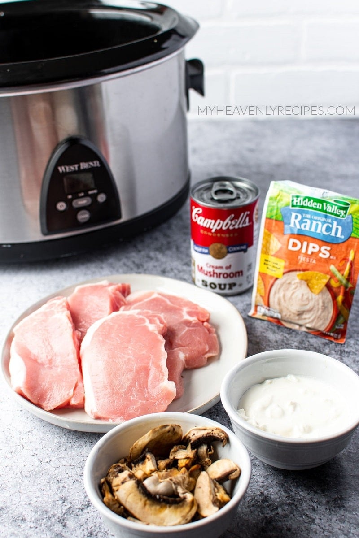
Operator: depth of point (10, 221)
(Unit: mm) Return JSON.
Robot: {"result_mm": 851}
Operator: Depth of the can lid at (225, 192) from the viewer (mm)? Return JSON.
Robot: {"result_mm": 842}
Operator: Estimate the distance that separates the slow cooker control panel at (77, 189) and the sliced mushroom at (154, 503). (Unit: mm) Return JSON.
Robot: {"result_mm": 376}
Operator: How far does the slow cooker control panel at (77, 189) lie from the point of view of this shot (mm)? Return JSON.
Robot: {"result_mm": 853}
